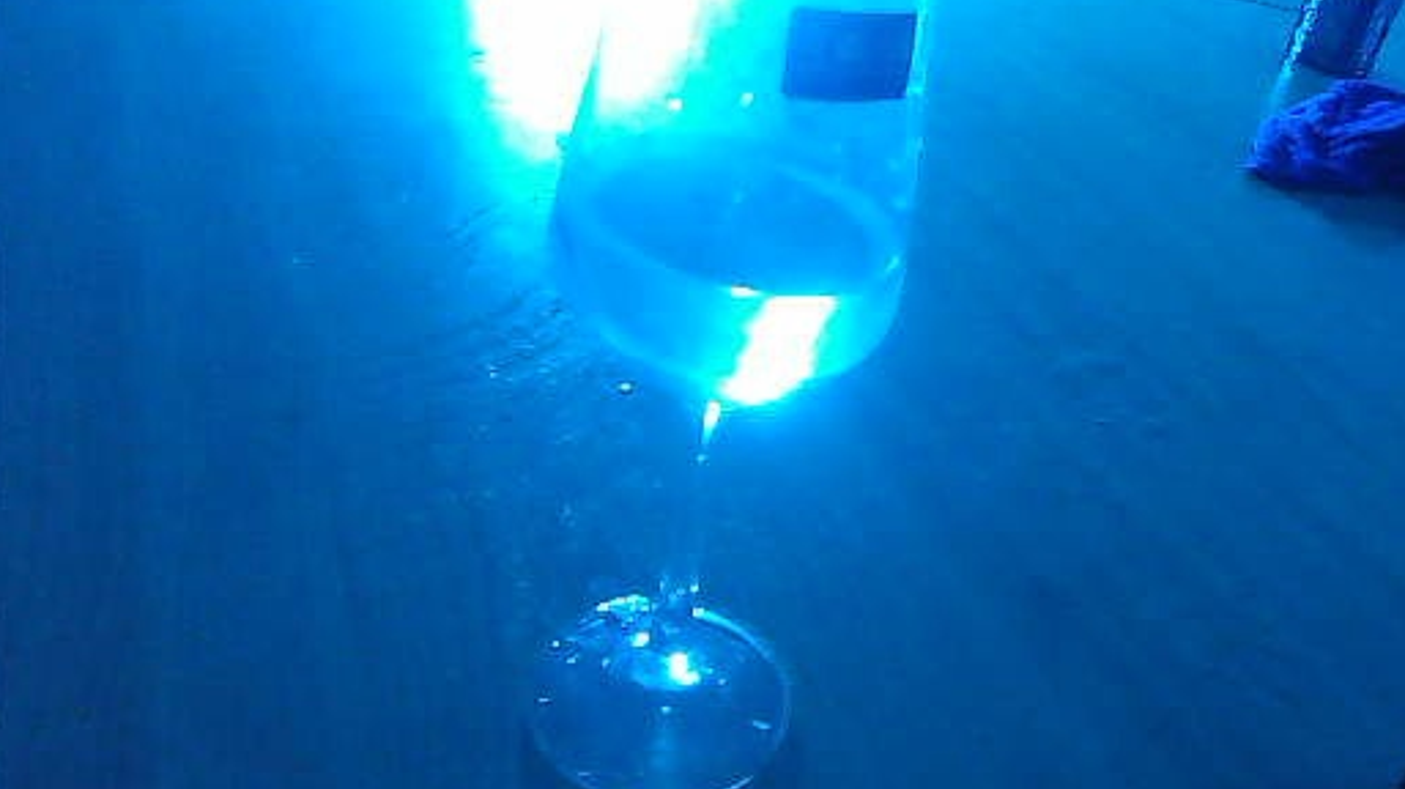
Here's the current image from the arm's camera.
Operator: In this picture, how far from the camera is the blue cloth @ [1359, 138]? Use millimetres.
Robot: 791
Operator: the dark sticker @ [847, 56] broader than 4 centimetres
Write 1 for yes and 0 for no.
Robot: 0
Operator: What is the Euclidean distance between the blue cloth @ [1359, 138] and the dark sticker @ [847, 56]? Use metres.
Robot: 0.657
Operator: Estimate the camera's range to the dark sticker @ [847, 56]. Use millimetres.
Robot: 220
